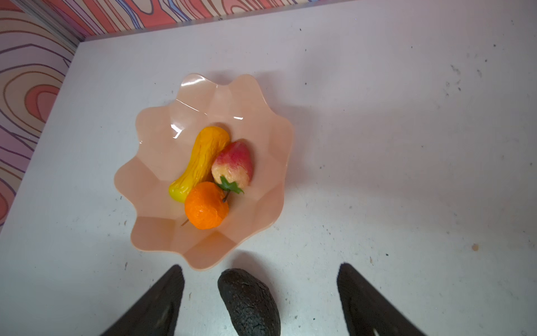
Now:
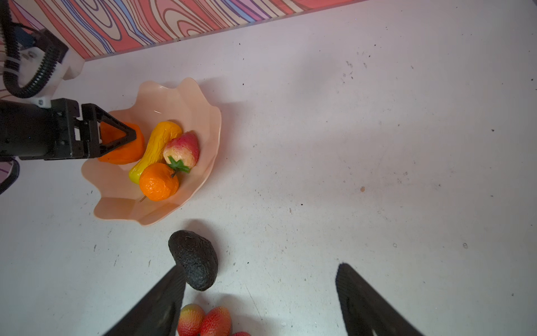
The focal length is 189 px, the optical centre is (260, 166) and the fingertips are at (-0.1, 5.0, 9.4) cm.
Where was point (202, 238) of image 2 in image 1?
[259, 285]
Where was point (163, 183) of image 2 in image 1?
[214, 211]
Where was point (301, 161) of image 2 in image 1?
[385, 196]
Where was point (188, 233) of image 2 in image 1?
[242, 275]
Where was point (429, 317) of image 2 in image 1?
out of view
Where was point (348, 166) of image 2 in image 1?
[454, 212]
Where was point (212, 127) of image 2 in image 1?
[274, 140]
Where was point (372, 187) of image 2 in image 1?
[490, 246]
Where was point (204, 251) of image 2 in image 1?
[267, 307]
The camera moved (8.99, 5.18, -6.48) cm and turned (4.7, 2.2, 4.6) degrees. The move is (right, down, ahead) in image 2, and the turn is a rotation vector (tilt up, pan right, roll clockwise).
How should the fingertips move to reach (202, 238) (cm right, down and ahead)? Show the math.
Match in image 1: (259, 285)
Lens distortion: small
Corrected for the turn = (259, 285) rotated by (-4.7, -2.2, -4.6) degrees = (262, 308)
Disparity in y = 308 - 238 = 70 px
Pixels from centre = 308 - 166 = 142 px
Depth = (focal length * move down - pixels from centre * move ahead) / disparity = (189 * 5.18 - 142 * (-6.48)) / 70 = (979.02 - (-920.16)) / 70 = 1899.18 / 70 = 27.1 cm
Right of the camera: about -8.3 cm
Down from the camera: about 9.7 cm
From the fingertips = (right, down, depth) - fingertips = (-8.3, 9.7, 27.1) - (-0.1, 5.0, 9.4) = (-8.2, 4.7, 17.7) cm
Between the fingers? no
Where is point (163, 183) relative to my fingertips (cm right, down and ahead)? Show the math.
Match in image 1: (214, 211)
Lens distortion: small
Corrected for the turn = (214, 211) rotated by (-4.7, -2.2, -4.6) degrees = (210, 232)
Disparity in y = 232 - 183 = 49 px
Pixels from centre = 232 - 166 = 66 px
Depth = (focal length * move down - pixels from centre * move ahead) / disparity = (189 * 5.18 - 66 * (-6.48)) / 49 = (979.02 - (-427.68)) / 49 = 1406.7 / 49 = 28.7 cm
Right of the camera: about -14.7 cm
Down from the camera: about 2.4 cm
From the fingertips = (right, down, depth) - fingertips = (-14.7, 2.4, 28.7) - (-0.1, 5.0, 9.4) = (-14.6, -2.6, 19.3) cm
Between the fingers? no
